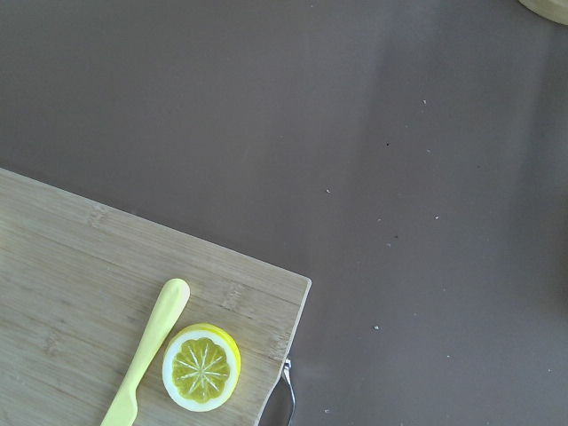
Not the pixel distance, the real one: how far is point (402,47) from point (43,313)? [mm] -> 369 mm
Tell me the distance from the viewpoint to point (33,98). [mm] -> 382 mm
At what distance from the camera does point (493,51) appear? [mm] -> 319 mm
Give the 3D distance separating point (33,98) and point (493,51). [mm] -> 403 mm
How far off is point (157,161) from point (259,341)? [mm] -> 175 mm
